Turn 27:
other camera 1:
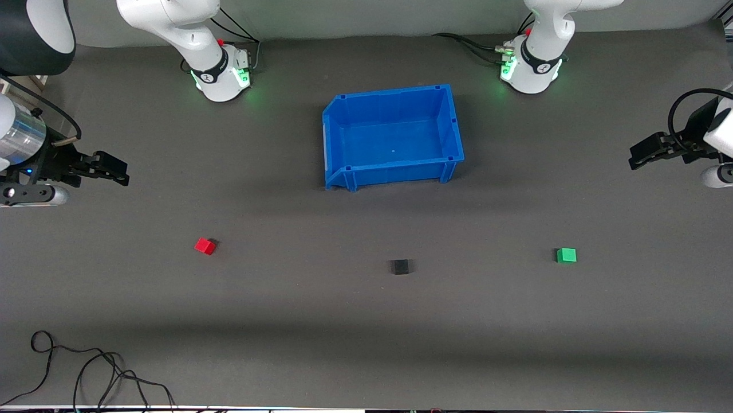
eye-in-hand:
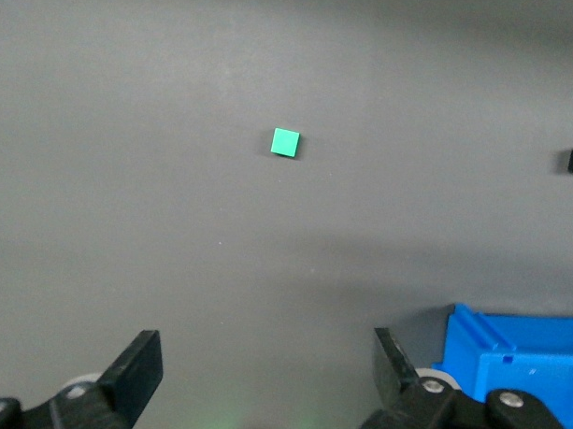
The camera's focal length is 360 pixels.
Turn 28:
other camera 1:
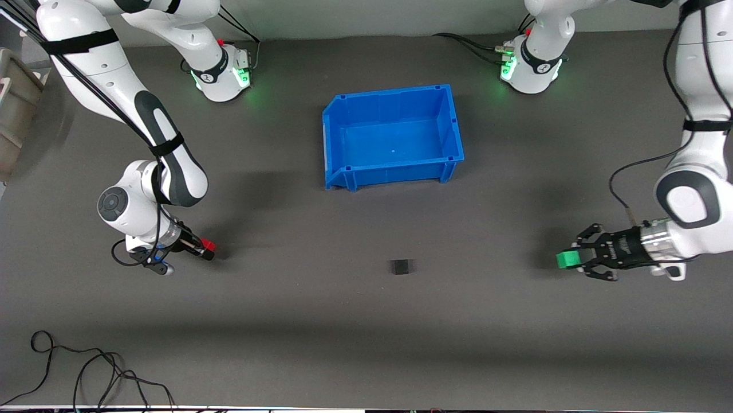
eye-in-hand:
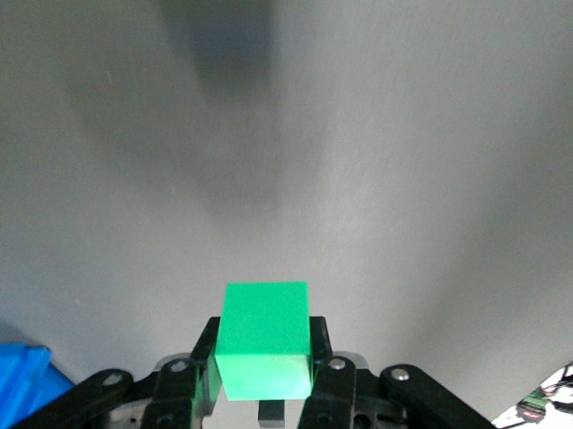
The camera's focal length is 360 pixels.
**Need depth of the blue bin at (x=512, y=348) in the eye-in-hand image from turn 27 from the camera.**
Around 46.9cm

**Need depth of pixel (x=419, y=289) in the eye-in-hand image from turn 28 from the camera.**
Around 32.3cm

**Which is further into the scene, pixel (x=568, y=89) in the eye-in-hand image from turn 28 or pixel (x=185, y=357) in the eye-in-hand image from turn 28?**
Pixel (x=568, y=89) in the eye-in-hand image from turn 28

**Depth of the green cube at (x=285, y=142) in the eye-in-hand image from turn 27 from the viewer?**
Around 53.1cm

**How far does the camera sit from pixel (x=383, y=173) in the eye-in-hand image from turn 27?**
Around 56.6cm

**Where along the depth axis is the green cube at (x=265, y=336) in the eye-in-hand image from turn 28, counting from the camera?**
Around 13.3cm

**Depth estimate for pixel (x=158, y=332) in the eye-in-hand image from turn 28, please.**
Around 38.5cm

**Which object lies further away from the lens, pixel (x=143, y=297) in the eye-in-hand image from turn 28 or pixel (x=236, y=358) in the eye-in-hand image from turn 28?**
Pixel (x=143, y=297) in the eye-in-hand image from turn 28

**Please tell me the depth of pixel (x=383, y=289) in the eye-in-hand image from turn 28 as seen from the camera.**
Around 32.4cm

